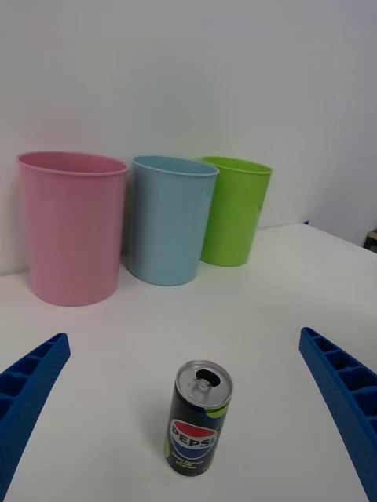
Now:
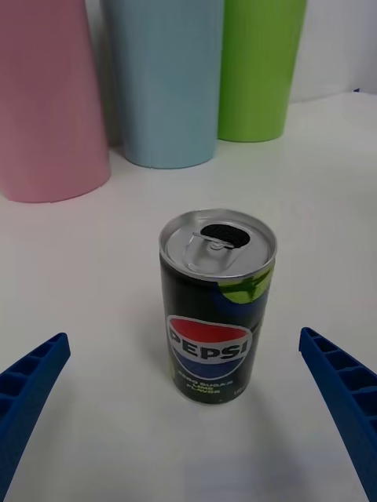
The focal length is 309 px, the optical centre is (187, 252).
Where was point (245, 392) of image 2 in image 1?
[209, 470]
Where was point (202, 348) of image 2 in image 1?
[190, 439]
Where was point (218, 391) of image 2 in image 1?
[194, 467]
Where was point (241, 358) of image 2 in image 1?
[210, 447]
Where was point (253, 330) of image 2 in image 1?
[217, 431]
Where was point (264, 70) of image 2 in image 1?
[237, 221]
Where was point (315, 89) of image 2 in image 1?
[276, 220]
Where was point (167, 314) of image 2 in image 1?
[173, 418]
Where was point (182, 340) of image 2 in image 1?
[180, 434]
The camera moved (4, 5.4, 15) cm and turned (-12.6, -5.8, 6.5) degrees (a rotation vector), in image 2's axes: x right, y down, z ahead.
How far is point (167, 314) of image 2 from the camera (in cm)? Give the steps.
In image 1: (173, 418)
Lens distortion: small
Corrected for the turn = (173, 418) rotated by (12.6, 5.8, -6.5) degrees = (218, 338)
Shift in x = 218 - 167 = 51 px
Pixels from centre = 218 - 187 = 31 px
Depth = (focal length * move right - pixels from centre * move ahead) / shift = (309 * 4 - 31 * 15) / 51 = (1236 - 465) / 51 = 771 / 51 = 15.1 cm
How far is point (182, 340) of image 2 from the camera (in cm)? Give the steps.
In image 1: (180, 434)
Lens distortion: small
Corrected for the turn = (180, 434) rotated by (12.6, 5.8, -6.5) degrees = (226, 351)
Shift in x = 226 - 182 = 44 px
Pixels from centre = 226 - 187 = 39 px
Depth = (focal length * move right - pixels from centre * move ahead) / shift = (309 * 4 - 39 * 15) / 44 = (1236 - 585) / 44 = 651 / 44 = 14.8 cm
